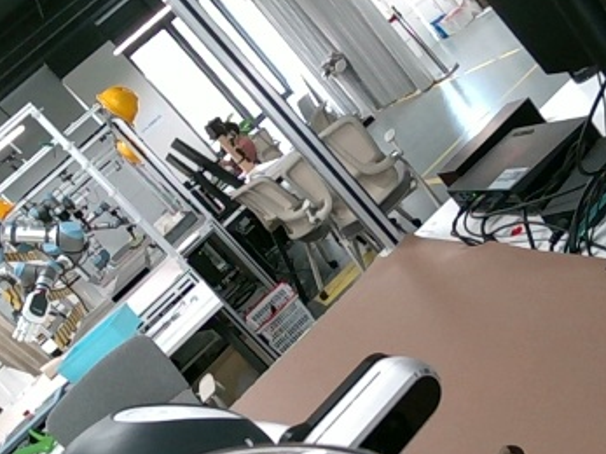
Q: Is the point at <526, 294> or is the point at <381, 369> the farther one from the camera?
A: The point at <526, 294>.
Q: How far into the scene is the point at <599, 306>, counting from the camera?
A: 718 mm.
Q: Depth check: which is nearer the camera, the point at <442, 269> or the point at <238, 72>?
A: The point at <442, 269>.
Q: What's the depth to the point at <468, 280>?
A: 1010 mm.
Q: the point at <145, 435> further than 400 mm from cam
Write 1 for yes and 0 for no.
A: 0
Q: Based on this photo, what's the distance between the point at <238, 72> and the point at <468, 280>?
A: 599 mm.
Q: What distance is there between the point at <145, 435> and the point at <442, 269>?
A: 844 mm.
